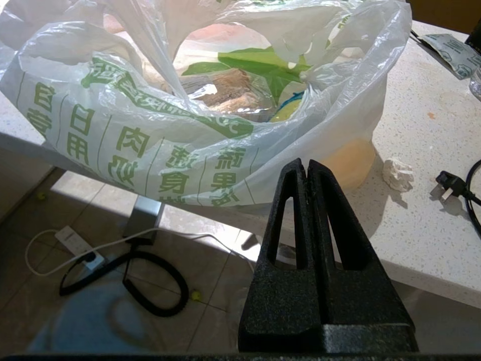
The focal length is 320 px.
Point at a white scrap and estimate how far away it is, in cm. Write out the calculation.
Position in the image: (398, 171)
Endpoints: (398, 158), (398, 190)
Span in the image = 190 - 158 = 32 px
Physical span ~ 4.5 cm
Distance from the camera = focal length * physical span / span in the image = 320 * 4.5 / 32 = 45.0 cm
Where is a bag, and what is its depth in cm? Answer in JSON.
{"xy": [191, 156], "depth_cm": 31.5}
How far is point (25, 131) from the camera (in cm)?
38.4
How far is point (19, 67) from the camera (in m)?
0.291
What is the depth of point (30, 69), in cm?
29.5
